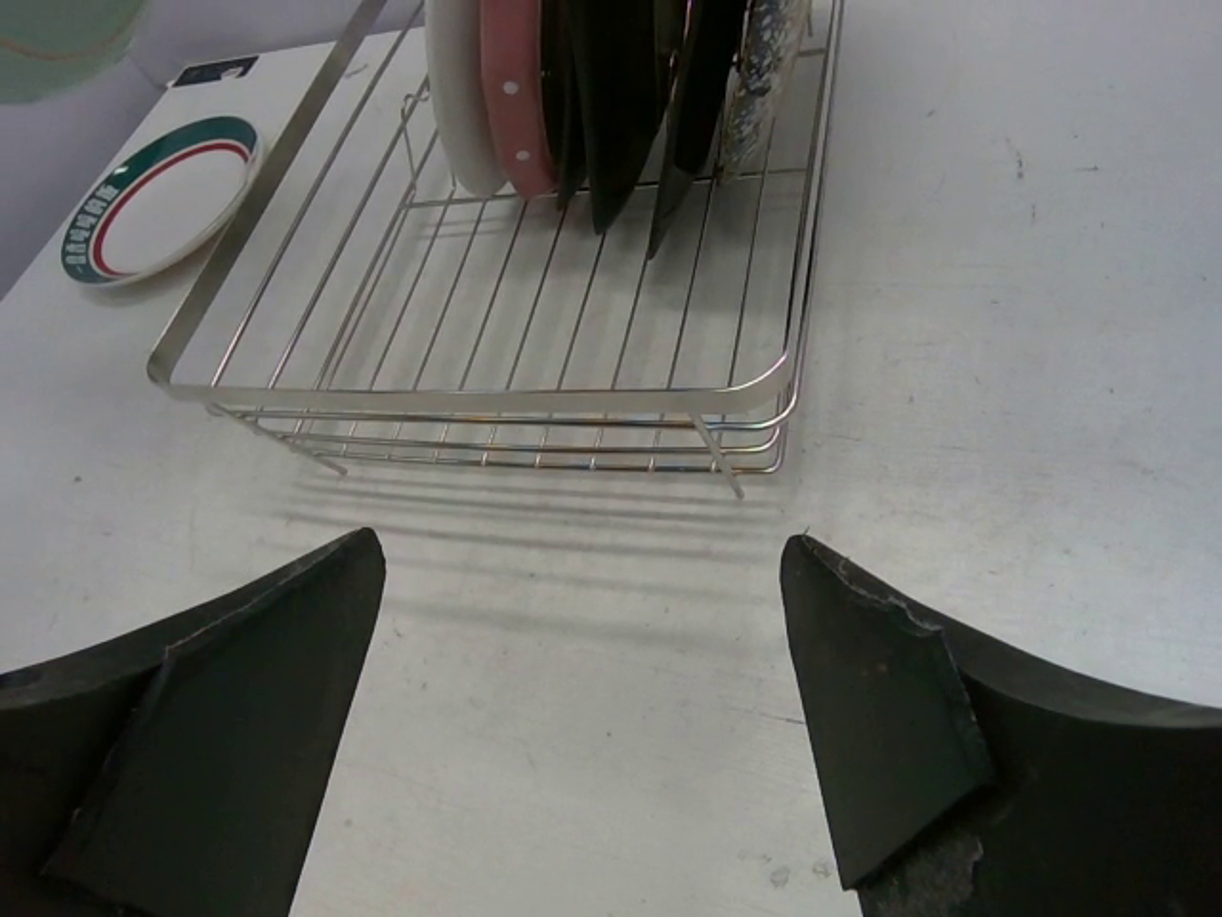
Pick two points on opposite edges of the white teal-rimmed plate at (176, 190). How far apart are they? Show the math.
True size ≈ 19.7 cm
Edge pixels: (71, 276), (254, 129)
Size in the image = sqrt((254 - 71)^2 + (276 - 129)^2) = 235 px
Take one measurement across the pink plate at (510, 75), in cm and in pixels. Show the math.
True size ≈ 2.7 cm
Edge pixels: (486, 101), (541, 96)
Size in the image = sqrt((541 - 486)^2 + (101 - 96)^2) = 55 px
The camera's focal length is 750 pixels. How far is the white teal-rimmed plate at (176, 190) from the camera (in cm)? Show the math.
Depth = focal length * true size / size in the image = 750 * 19.7 / 235 = 62.9 cm
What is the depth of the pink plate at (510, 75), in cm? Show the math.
Depth = focal length * true size / size in the image = 750 * 2.7 / 55 = 36.8 cm
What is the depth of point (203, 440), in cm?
49.4
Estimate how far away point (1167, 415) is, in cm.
31.3
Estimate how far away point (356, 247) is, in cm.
54.9
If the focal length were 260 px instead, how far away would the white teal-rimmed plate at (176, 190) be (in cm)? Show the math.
Depth = focal length * true size / size in the image = 260 * 19.7 / 235 = 21.8 cm
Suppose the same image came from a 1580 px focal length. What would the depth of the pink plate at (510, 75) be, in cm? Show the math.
Depth = focal length * true size / size in the image = 1580 * 2.7 / 55 = 77.6 cm
